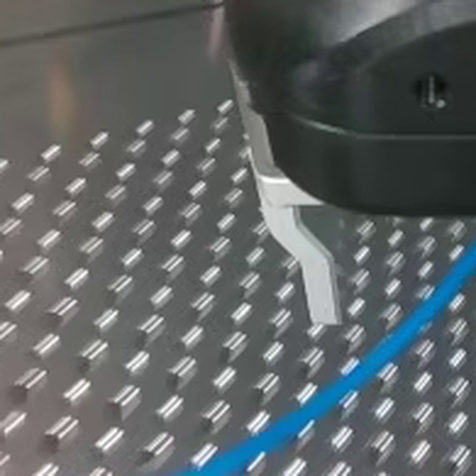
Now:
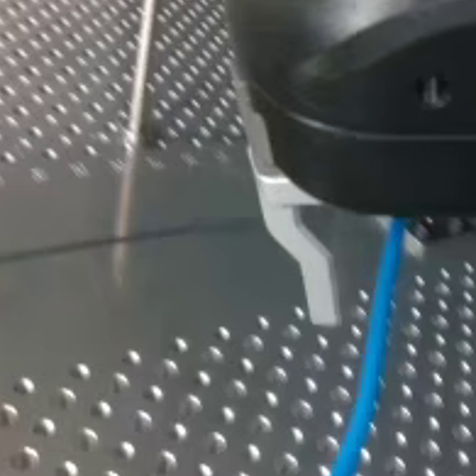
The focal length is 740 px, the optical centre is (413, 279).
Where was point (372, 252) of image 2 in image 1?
hidden
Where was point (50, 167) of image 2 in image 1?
out of view
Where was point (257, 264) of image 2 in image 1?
hidden
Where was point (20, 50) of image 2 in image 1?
out of view
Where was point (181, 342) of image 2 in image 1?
hidden
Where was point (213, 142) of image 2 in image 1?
out of view
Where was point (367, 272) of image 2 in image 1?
hidden
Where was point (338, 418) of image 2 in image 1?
hidden
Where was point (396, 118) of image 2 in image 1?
on the gripper
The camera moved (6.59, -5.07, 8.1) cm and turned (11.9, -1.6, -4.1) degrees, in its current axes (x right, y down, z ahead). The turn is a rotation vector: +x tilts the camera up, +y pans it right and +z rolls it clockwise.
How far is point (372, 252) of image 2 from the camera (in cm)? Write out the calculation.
Same point in image 1: hidden, so can't triangulate
Estimated depth ≈ 40.8 cm
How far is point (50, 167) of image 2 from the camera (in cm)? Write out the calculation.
Same point in image 1: out of view, so can't triangulate
Estimated depth ≈ 36.8 cm
